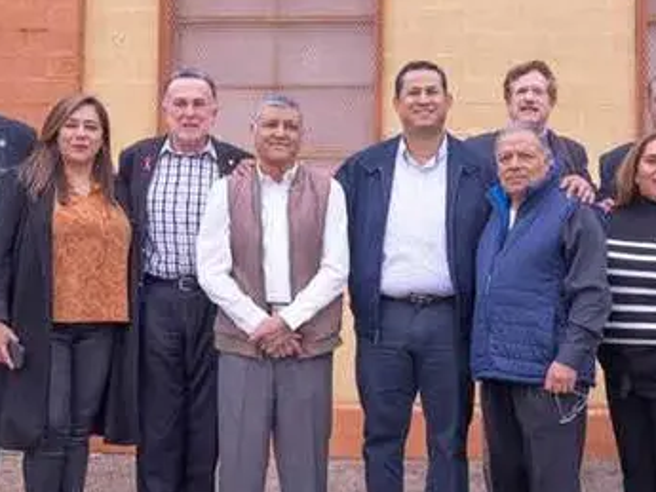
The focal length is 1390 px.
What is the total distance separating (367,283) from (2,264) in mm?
1388

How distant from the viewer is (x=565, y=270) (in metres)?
5.02

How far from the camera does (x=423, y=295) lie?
5.38m

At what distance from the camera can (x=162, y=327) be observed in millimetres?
5577

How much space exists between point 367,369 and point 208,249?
2.56 ft

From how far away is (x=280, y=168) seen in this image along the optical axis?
544cm

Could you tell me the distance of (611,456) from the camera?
7.79m

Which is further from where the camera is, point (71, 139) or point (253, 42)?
point (253, 42)

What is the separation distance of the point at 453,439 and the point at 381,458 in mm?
295

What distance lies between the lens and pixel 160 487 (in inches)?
222

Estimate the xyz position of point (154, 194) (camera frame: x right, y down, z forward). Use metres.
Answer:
(-0.69, -0.21, 5.64)

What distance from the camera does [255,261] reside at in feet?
17.6

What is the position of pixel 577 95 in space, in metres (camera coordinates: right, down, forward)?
(1.44, -0.87, 7.91)

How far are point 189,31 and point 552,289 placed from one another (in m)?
3.95

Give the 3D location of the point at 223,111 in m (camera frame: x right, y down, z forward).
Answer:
(-0.62, -0.81, 8.33)

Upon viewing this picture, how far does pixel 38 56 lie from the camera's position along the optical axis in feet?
27.0

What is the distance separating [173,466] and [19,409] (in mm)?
665

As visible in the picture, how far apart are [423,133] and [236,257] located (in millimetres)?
873

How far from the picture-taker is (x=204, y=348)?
221 inches

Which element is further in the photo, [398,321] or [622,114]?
[622,114]

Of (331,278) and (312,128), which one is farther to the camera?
(312,128)
